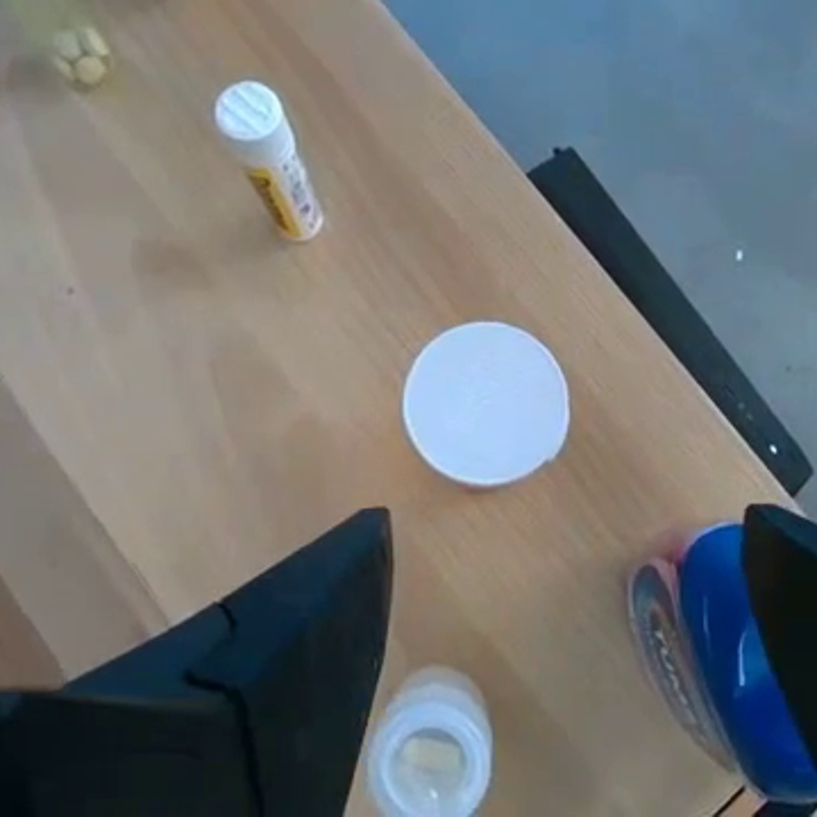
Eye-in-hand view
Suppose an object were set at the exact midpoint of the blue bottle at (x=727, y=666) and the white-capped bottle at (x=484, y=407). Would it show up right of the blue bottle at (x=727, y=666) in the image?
no
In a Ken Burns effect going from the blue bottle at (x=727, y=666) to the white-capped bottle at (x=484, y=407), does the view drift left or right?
left
